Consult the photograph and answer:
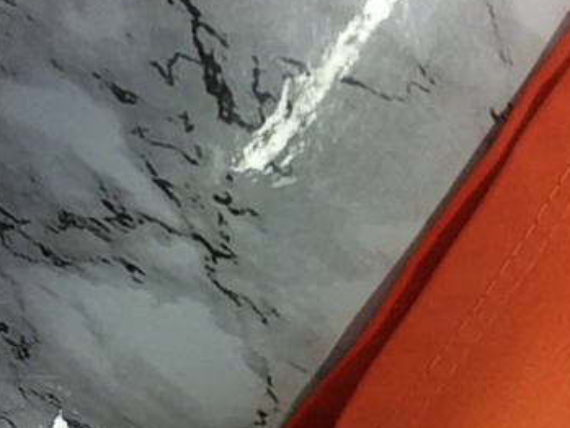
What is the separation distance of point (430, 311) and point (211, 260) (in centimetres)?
3.8

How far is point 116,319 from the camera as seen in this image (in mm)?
82

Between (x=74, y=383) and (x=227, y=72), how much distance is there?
0.181 feet

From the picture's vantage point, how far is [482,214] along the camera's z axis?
0.289 feet

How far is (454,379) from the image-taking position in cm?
9.5

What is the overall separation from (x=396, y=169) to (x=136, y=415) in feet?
0.195

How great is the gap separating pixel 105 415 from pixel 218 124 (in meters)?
0.052

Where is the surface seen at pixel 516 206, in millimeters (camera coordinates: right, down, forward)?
(40, -1, 88)

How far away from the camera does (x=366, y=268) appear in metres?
0.088

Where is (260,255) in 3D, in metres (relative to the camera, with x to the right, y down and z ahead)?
(-0.004, 0.006, 0.084)

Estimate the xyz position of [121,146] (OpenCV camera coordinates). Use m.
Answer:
(-0.023, -0.010, 0.075)

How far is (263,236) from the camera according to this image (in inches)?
3.27

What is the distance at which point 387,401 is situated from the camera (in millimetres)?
94

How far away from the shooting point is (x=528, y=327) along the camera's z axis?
0.312ft

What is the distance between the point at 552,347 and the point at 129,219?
82mm

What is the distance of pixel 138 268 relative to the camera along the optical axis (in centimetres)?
8.1

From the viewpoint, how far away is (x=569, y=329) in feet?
0.319

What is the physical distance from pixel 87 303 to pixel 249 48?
0.045 metres
